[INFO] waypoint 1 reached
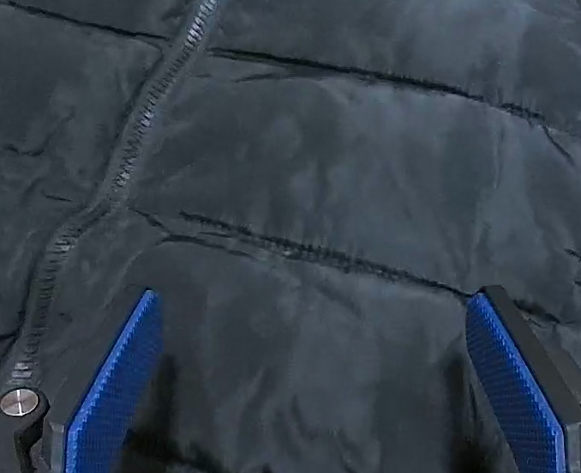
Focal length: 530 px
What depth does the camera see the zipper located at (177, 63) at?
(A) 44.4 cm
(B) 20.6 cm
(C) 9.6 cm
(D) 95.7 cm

B

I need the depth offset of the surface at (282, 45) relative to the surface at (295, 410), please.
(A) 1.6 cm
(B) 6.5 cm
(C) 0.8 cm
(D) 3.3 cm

B

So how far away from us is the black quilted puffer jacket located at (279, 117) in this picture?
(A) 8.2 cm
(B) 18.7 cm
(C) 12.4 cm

B

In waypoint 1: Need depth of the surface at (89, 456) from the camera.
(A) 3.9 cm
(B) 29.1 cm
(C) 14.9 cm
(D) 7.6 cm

D

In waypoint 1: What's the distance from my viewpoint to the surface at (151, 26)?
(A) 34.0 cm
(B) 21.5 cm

B

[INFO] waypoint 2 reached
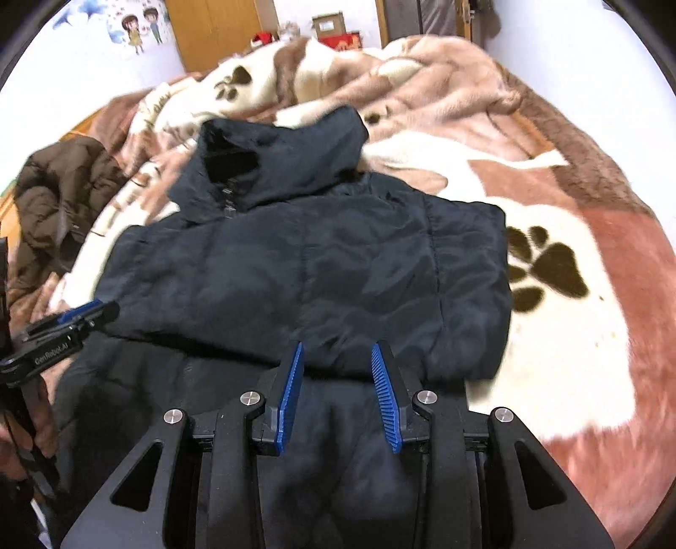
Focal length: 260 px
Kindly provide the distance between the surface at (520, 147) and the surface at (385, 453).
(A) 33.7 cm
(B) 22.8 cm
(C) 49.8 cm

C

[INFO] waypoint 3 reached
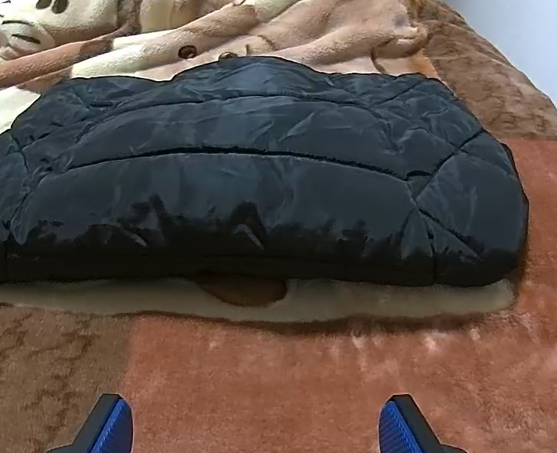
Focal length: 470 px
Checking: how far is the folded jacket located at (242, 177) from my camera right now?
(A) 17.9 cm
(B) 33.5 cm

B

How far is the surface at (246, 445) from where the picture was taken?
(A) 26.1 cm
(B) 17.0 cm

A

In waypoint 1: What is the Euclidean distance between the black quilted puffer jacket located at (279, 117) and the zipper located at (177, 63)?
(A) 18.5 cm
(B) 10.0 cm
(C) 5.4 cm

C

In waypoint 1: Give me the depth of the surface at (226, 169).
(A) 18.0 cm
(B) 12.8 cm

A

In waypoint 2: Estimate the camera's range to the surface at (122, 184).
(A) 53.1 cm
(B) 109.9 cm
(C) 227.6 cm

A

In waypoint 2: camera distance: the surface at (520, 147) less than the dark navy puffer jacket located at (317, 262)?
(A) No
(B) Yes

A

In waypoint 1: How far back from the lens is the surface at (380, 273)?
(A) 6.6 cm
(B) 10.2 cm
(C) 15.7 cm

C

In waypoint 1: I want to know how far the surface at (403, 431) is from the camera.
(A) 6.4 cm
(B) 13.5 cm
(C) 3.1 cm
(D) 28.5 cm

B

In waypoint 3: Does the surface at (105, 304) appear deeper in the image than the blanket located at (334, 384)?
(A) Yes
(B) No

A

